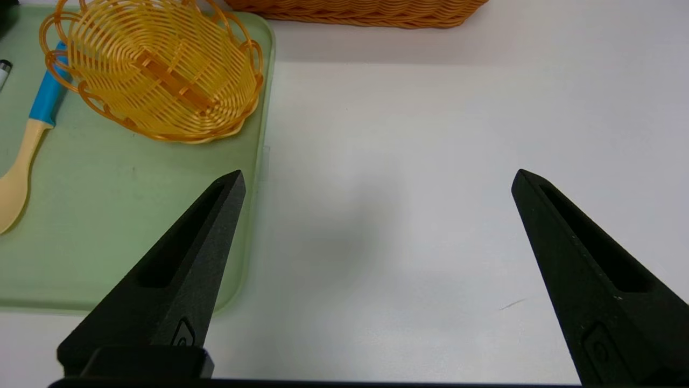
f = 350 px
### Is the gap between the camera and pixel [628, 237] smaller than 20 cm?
no

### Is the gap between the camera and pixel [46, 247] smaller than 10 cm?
no

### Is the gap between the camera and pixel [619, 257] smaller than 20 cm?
yes

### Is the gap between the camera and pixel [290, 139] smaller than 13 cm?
no

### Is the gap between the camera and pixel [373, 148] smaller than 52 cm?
yes

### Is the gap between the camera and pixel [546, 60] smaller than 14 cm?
no

